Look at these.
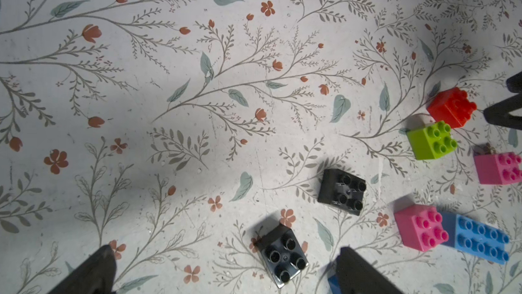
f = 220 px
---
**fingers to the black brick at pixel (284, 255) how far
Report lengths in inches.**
3.9 inches

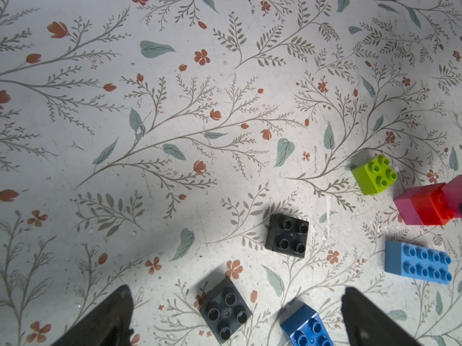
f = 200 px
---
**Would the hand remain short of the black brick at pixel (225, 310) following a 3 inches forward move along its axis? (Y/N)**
N

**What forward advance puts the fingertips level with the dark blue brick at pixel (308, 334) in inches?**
1.5 inches

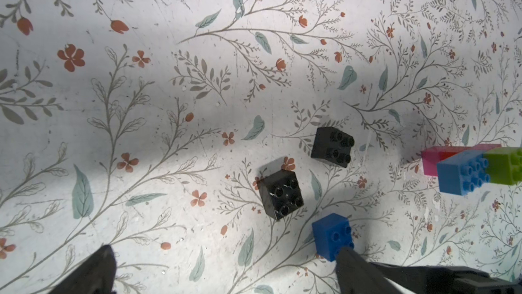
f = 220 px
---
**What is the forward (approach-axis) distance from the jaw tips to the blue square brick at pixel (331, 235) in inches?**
3.2 inches

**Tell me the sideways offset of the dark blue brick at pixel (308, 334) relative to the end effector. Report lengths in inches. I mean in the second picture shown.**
right by 2.2 inches

